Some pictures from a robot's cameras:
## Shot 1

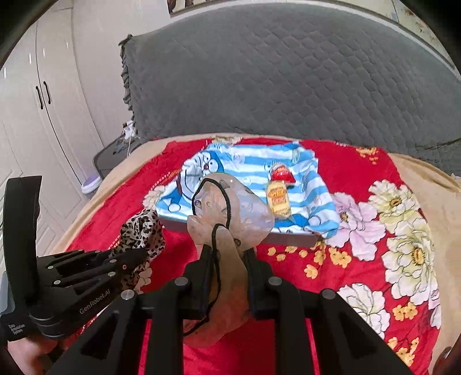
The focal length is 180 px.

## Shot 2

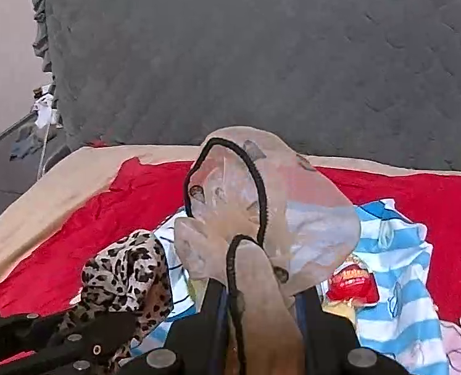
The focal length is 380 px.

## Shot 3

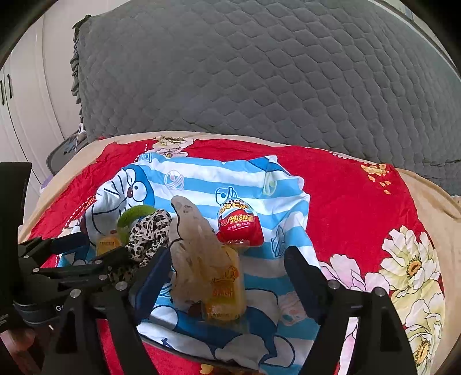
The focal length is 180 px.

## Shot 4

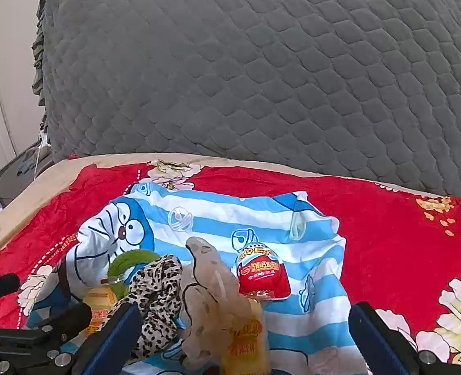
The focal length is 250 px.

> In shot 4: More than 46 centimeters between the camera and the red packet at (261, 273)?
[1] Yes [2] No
[2]
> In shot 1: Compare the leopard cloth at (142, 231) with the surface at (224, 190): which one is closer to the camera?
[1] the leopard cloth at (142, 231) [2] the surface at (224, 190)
[2]
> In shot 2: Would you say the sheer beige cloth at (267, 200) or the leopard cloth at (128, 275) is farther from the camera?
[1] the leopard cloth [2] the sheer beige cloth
[1]
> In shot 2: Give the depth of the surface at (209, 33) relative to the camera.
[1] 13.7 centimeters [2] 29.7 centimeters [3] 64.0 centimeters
[3]
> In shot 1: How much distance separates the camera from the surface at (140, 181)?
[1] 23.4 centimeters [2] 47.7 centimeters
[2]
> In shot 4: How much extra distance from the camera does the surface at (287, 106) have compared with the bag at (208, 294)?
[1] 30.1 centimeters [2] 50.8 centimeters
[1]
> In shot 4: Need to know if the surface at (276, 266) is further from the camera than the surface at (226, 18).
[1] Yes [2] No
[2]
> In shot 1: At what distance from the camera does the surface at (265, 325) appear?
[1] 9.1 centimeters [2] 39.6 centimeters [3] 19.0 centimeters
[3]
